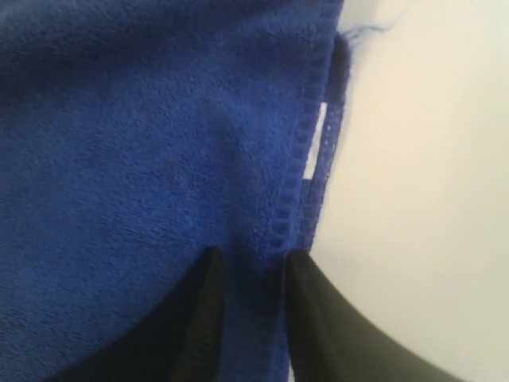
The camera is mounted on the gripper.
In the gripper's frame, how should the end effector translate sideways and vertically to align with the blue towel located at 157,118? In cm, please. left: 3.1 centimeters, then up: 4.3 centimeters
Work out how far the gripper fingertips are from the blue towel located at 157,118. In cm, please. 6.1 centimeters
